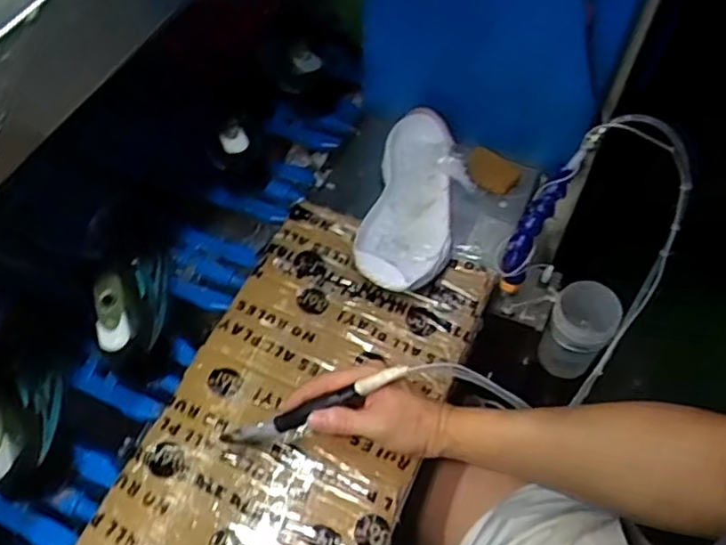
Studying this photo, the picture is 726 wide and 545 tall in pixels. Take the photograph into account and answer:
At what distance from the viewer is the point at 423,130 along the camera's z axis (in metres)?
0.799

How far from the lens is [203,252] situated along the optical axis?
79.5 centimetres

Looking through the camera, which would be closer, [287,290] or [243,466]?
[243,466]

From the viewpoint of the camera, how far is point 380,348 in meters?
0.680

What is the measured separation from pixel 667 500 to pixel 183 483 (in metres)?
0.396

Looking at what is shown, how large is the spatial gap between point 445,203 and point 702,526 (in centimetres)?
41.3

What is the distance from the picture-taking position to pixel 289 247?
0.743m

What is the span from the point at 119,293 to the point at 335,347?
219mm

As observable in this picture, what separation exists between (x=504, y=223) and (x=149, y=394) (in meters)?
0.439

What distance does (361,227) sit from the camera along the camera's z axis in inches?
29.39

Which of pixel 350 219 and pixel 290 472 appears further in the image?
pixel 350 219

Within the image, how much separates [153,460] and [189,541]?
8.0 cm

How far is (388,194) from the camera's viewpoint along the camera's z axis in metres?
0.769

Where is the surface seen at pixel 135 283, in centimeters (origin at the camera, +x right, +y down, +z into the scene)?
(-23.1, 1.1, 67.3)

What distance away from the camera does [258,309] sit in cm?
69.5

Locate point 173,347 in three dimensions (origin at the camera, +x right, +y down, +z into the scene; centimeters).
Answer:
(-20.5, 8.1, 71.7)

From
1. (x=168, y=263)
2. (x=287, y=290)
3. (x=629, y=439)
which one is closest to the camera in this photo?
(x=629, y=439)

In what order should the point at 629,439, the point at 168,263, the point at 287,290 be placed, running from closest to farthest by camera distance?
the point at 629,439, the point at 287,290, the point at 168,263

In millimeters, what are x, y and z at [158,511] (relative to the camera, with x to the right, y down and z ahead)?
(-179, 209, 584)

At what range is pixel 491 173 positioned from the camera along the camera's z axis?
852 millimetres

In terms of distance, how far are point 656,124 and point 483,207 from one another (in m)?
0.212

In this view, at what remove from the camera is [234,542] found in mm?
573

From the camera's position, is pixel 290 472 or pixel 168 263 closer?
pixel 290 472
